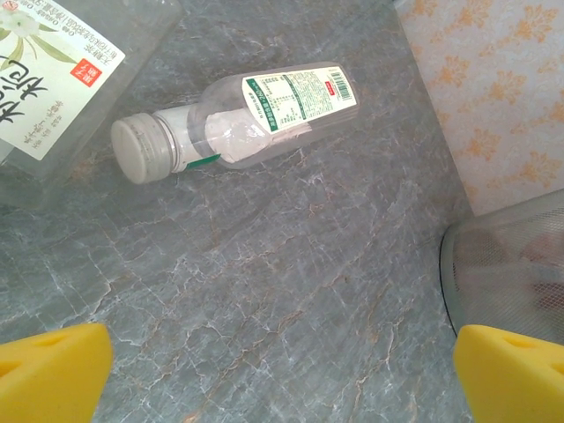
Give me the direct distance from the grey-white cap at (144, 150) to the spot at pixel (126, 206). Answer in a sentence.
The straight-line distance between the grey-white cap at (144, 150) and the spot at pixel (126, 206) is 1.9in.
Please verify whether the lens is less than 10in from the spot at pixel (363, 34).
No.
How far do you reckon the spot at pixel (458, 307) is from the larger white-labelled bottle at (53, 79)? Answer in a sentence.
The 3D distance between the spot at pixel (458, 307) and the larger white-labelled bottle at (53, 79) comes to 17.9in.
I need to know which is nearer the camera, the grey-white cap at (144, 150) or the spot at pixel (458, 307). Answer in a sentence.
In the comparison between the grey-white cap at (144, 150) and the spot at pixel (458, 307), the closer to the camera is the grey-white cap at (144, 150).
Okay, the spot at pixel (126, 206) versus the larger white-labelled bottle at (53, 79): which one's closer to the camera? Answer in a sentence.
Weighing the spot at pixel (126, 206) against the larger white-labelled bottle at (53, 79) for camera distance, the nearer is the larger white-labelled bottle at (53, 79).
